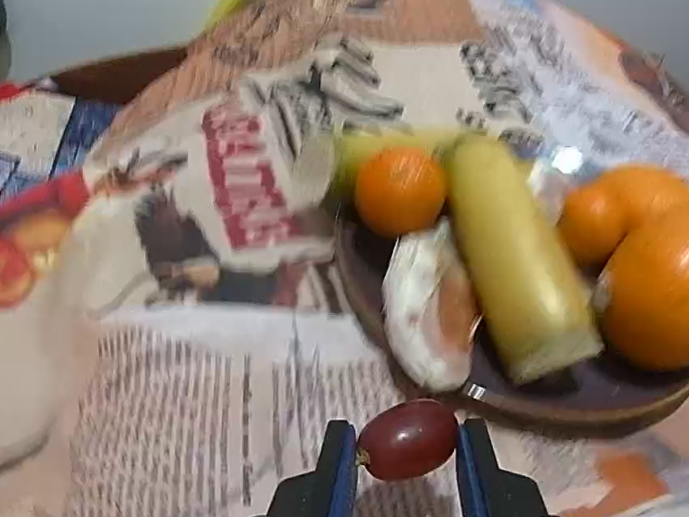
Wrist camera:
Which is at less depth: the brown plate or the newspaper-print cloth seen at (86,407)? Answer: The newspaper-print cloth sits closer.
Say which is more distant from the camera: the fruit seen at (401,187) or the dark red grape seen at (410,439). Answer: The fruit is deeper.
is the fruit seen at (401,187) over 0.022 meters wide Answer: Yes.
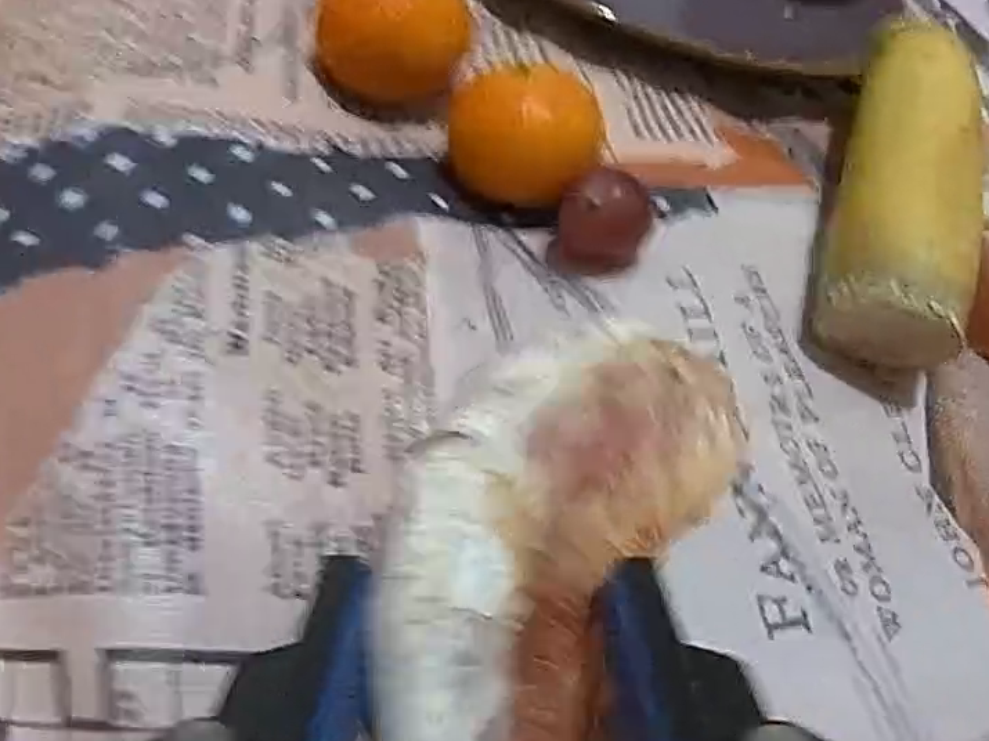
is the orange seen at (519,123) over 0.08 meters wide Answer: No.
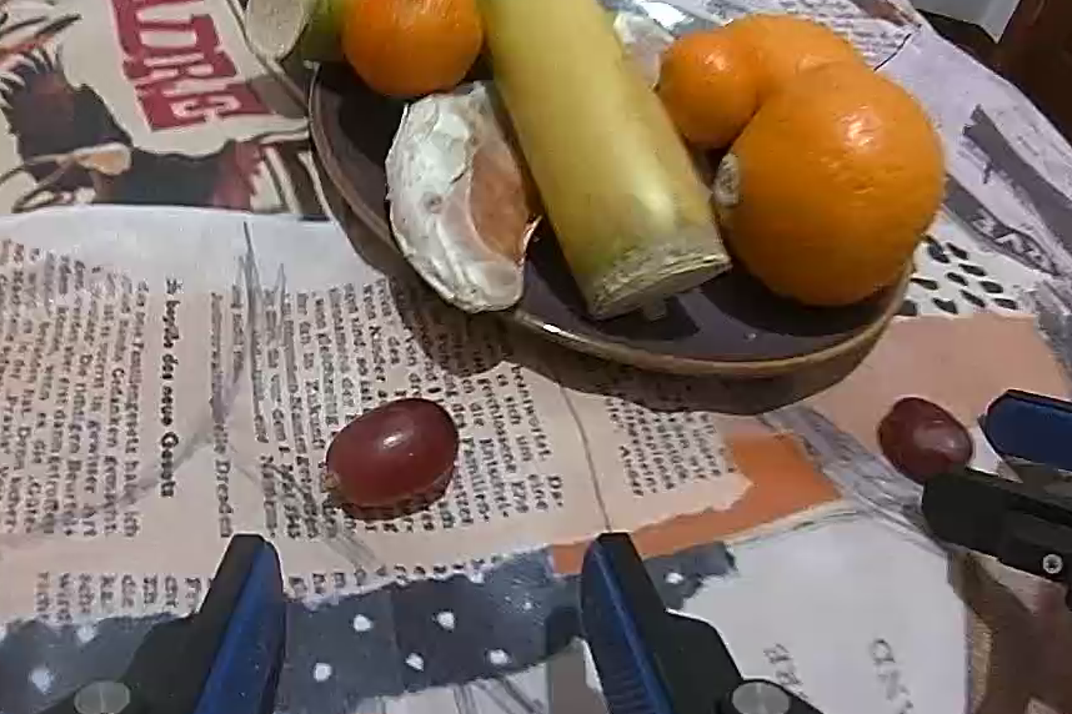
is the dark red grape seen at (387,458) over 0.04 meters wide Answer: No.
